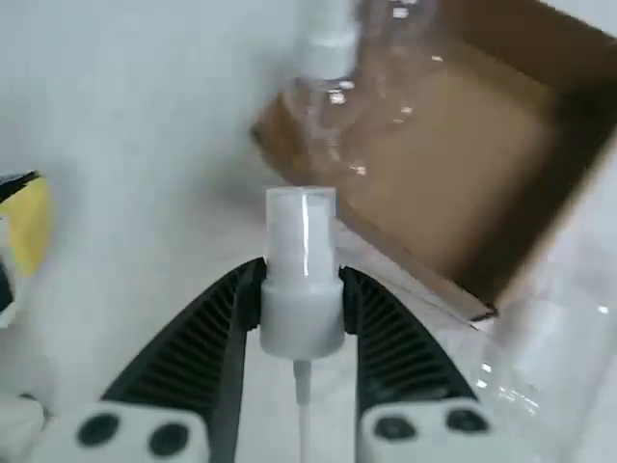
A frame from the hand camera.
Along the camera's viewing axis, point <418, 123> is 30.9 centimeters out.
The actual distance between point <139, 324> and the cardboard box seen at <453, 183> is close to 22.8 centimeters.
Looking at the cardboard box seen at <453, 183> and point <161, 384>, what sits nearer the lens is point <161, 384>.
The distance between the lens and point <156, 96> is 35.1 centimeters.
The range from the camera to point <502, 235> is 27.5 centimeters.
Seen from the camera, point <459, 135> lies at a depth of 30.4 centimeters.
